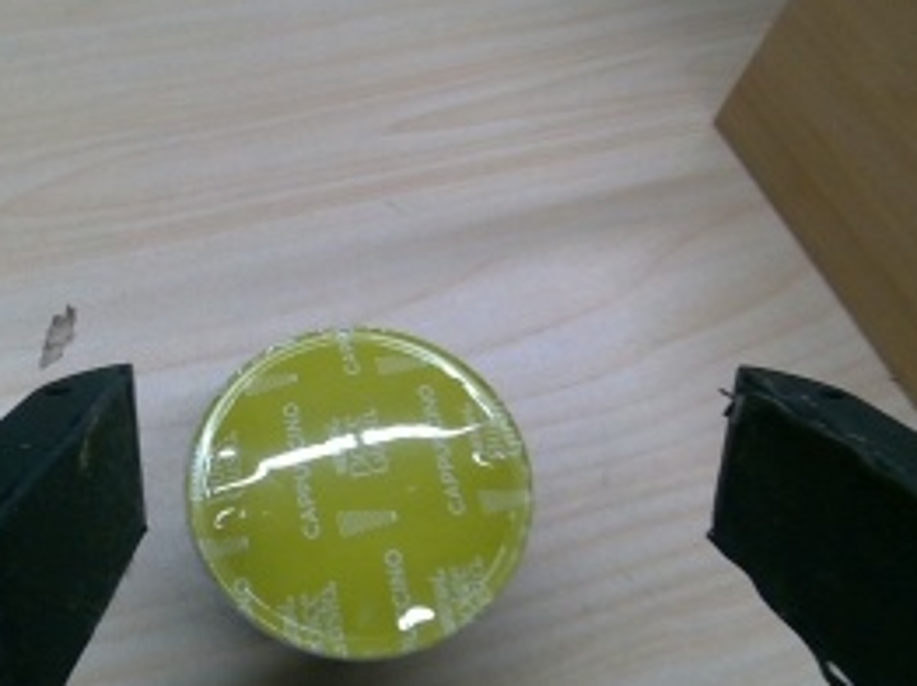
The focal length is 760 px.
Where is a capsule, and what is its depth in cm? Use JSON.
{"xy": [362, 488], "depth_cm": 11.4}
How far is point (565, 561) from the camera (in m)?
0.149
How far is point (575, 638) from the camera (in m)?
0.142
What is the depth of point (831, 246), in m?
0.182
